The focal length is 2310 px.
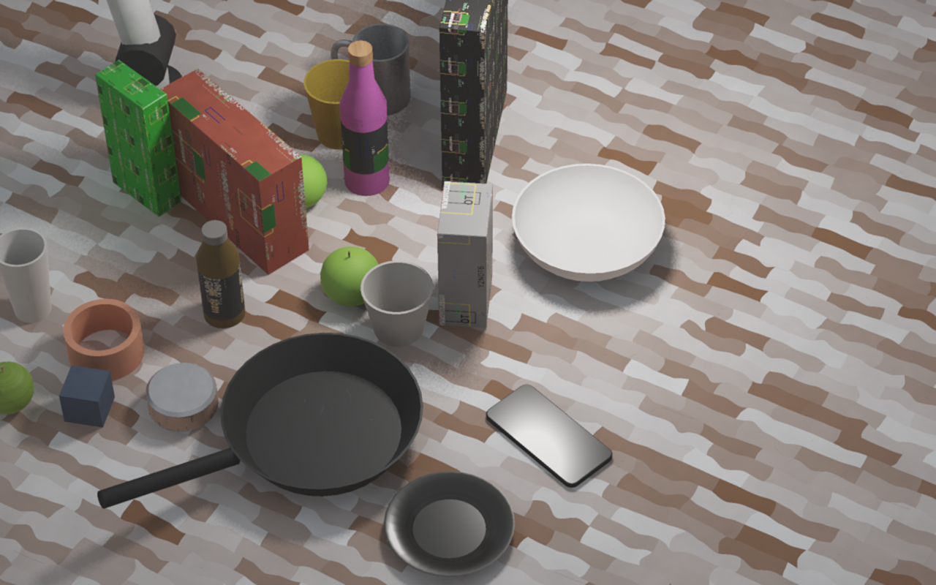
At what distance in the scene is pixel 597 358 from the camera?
284.5 centimetres

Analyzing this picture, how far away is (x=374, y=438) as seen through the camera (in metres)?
2.76

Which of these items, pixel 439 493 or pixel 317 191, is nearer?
pixel 439 493

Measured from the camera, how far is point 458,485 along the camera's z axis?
2700 millimetres

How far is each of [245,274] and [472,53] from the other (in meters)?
0.41

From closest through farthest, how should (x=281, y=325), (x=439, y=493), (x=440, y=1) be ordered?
1. (x=439, y=493)
2. (x=281, y=325)
3. (x=440, y=1)

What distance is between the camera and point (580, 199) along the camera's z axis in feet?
9.87

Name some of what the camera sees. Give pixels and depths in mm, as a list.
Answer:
- can (182, 396): 2762 mm

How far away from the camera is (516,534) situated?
8.746 ft

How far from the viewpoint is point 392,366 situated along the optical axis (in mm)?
2794

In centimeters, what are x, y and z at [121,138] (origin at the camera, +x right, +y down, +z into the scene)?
(-44.5, -19.7, 296.3)

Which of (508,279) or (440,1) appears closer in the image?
(508,279)

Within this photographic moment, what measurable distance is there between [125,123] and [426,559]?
2.335 feet

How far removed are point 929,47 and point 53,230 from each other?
1.23 meters

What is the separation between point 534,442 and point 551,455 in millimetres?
29

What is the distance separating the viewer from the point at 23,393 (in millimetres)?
2758

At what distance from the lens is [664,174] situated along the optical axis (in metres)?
3.06

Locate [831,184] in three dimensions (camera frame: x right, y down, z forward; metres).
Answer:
(0.479, -0.142, 3.047)
